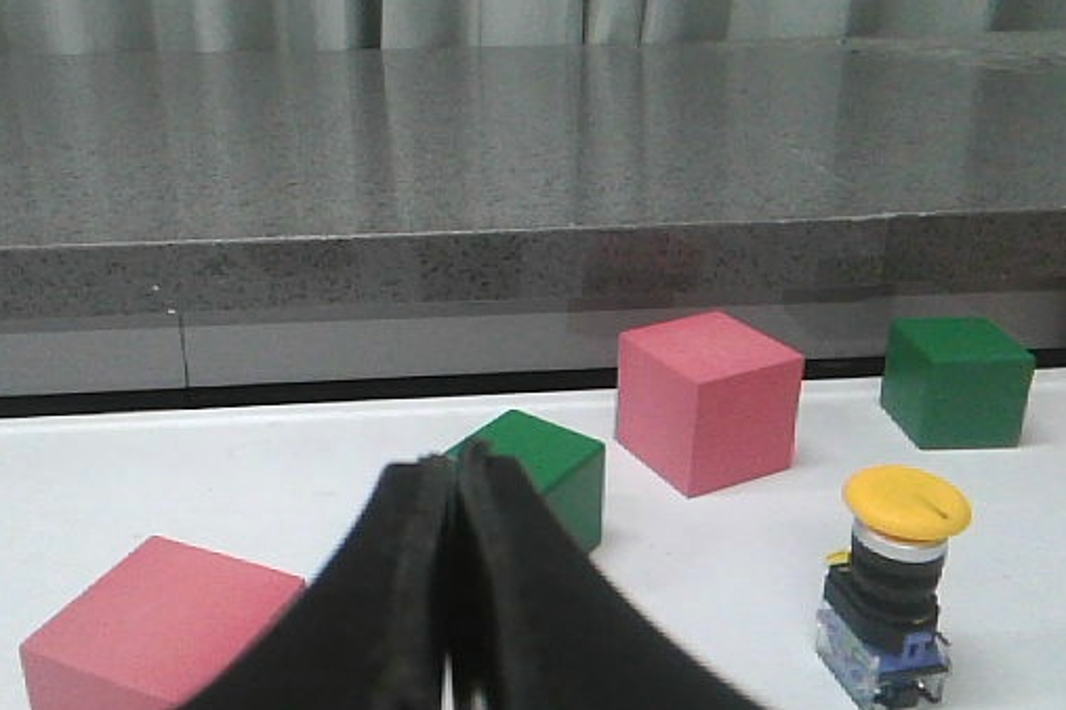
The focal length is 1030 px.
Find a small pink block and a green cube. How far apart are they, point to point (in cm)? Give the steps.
Small pink block: pixel (707, 398), depth ~ 45.4 cm
Green cube: pixel (959, 377), depth ~ 49.2 cm
Offset in the image plane ~ 12.8 cm
Depth offset = 49.2 - 45.4 = 3.8 cm
Total distance = sqrt(offset in the image plane**2 + depth offset**2) = sqrt(12.8**2 + 3.8**2) = 13.4 cm
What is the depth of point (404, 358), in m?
0.565
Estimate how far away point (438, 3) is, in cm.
107.0
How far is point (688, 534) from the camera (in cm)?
44.7
